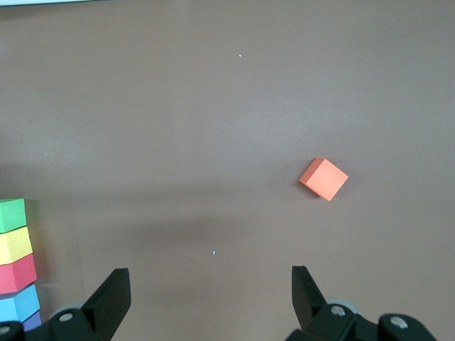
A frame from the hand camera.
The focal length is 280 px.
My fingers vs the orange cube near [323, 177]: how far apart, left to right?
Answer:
19.6 centimetres to the right
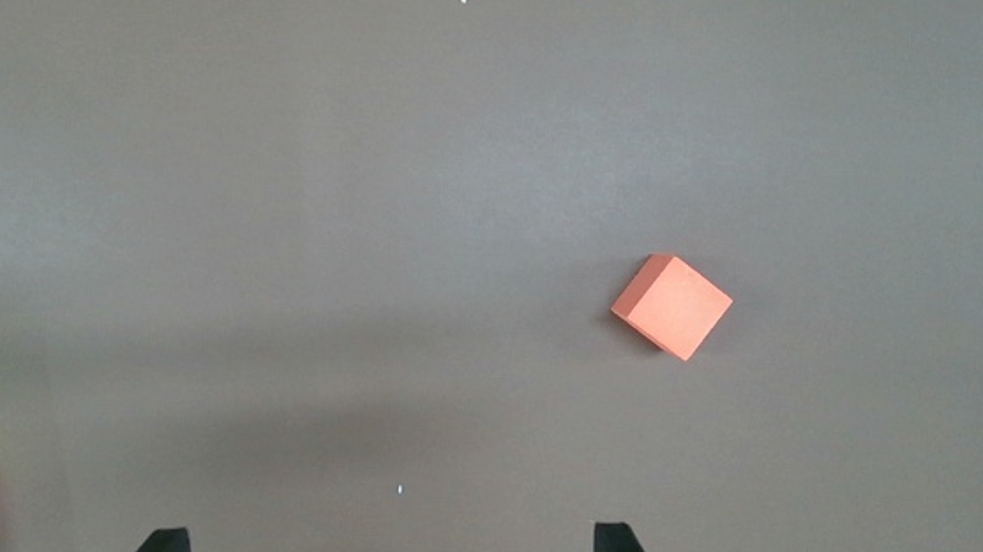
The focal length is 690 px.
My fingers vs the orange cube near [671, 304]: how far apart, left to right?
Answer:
19.6 centimetres to the right
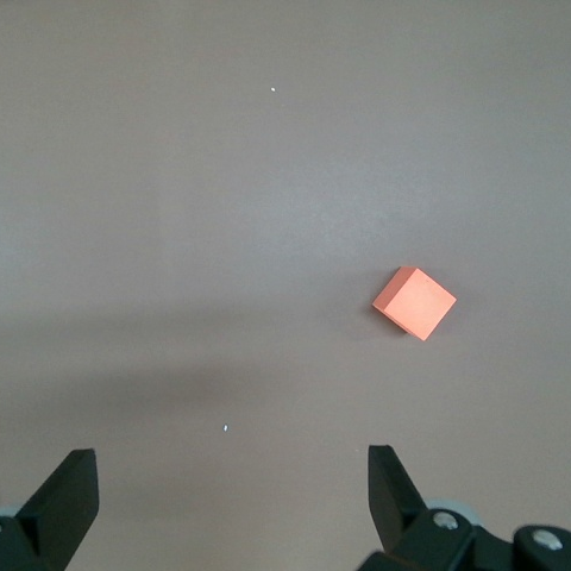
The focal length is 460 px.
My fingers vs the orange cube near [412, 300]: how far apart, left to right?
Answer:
18.2 centimetres to the right
